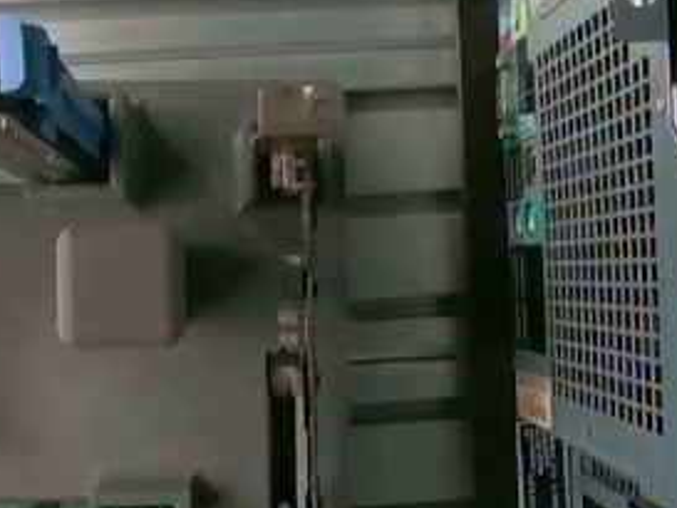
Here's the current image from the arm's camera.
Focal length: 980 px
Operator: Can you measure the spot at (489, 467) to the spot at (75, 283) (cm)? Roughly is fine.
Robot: roughly 20 centimetres
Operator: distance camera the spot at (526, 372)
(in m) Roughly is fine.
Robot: roughly 0.35 metres
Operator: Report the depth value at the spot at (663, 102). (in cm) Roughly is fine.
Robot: roughly 23 centimetres
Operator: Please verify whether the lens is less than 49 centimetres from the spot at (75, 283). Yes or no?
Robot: yes
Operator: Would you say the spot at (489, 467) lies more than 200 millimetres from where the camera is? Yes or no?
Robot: yes
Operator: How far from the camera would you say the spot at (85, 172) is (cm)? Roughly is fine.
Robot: roughly 31 centimetres
